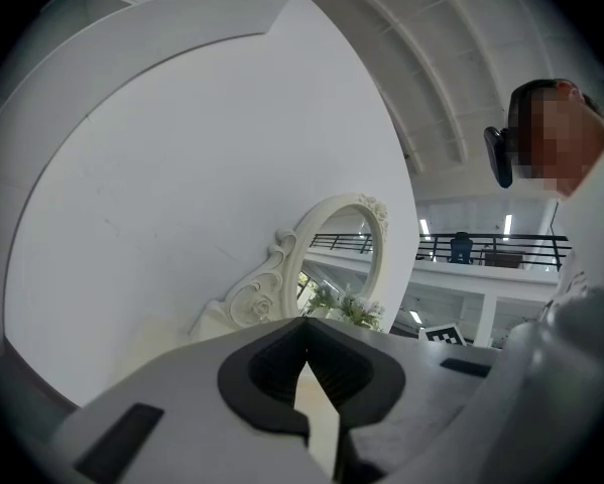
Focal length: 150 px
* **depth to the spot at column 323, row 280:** 61.2 cm.
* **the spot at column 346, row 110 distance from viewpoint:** 64.6 cm.
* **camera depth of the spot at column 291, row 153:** 49.4 cm.
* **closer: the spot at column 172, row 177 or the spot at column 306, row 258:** The spot at column 172, row 177.
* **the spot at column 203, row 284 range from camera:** 36.6 cm.
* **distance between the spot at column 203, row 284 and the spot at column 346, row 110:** 99.5 cm.
